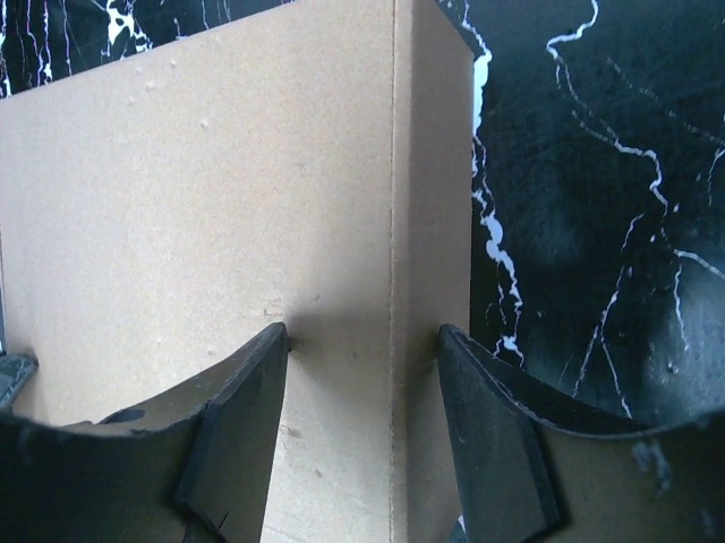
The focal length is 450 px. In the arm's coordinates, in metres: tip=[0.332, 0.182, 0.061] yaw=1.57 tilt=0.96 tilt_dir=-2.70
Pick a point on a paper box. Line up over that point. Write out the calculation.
Paper box: at (250, 174)
Going straight down, the gripper lands at: (361, 334)
Offset right in the picture ≈ -0.034 m
Offset up in the picture ≈ 0.054 m
Picture right, in the arm's axes = (cos(yaw), sin(yaw)) = (cos(1.57), sin(1.57)) = (0.001, 1.000)
Picture up, in the arm's axes = (-sin(yaw), cos(yaw)) = (-1.000, 0.001)
Move = offset right · picture right + offset up · picture up = -0.034 · (0.001, 1.000) + 0.054 · (-1.000, 0.001) = (-0.054, -0.034) m
Goal = tip + move = (0.332, 0.182) + (-0.054, -0.034) = (0.278, 0.148) m
Distance to move = √((-0.054)² + (-0.034)²) = 0.064 m
Already lined up (within 0.02 m)? 0.064 ≥ 0.02, so no
